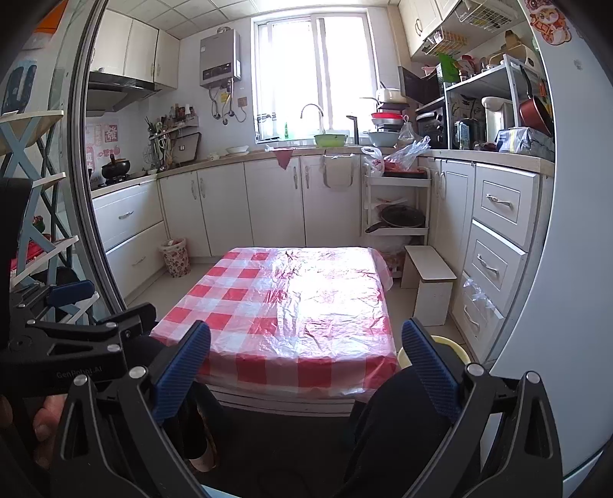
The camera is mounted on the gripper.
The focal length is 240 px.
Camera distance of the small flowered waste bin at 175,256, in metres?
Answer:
about 1.55 metres
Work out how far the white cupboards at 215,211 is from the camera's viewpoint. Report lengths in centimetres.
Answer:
about 158 centimetres
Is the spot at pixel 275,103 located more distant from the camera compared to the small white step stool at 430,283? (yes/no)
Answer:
yes
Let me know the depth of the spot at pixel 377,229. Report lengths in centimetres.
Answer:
about 122 centimetres
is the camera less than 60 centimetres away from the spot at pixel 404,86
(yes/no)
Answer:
no
